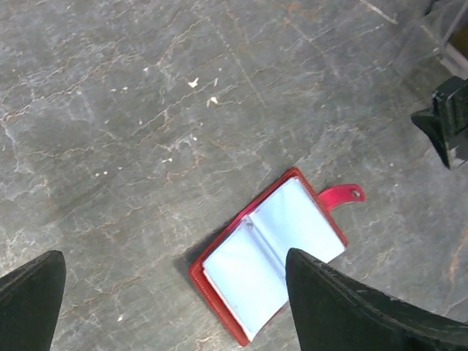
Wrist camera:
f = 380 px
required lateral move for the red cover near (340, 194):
Right.
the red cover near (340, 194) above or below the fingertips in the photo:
Above.
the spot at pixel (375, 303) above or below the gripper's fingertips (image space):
Below.
